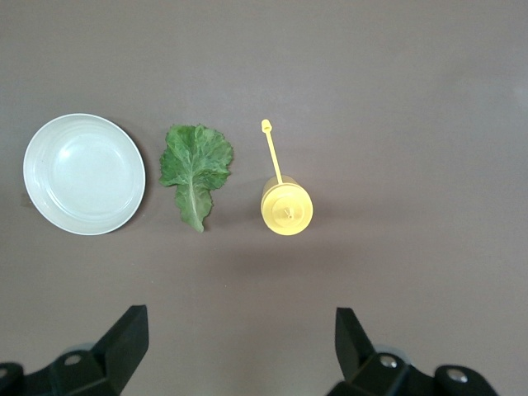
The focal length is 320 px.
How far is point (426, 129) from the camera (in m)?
0.53
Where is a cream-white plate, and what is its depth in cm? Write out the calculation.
Location: (83, 165)
Opposite edges: (24, 174), (144, 174)
Size in the image = 144 − 24 = 120 px
True size ≈ 19.5 cm
Distance = focal length × true size / size in the image = 320 × 19.5 / 120 = 52.0 cm
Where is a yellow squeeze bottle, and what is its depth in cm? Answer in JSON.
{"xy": [286, 208], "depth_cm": 37.3}
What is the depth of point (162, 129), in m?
0.53
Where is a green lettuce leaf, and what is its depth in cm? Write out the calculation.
Location: (196, 157)
Opposite edges: (175, 203), (209, 129)
Size in the image = √((209 − 175)² + (203 − 129)²) = 81 px
True size ≈ 13.7 cm
Distance = focal length × true size / size in the image = 320 × 13.7 / 81 = 54.1 cm
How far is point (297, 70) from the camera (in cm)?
51.6
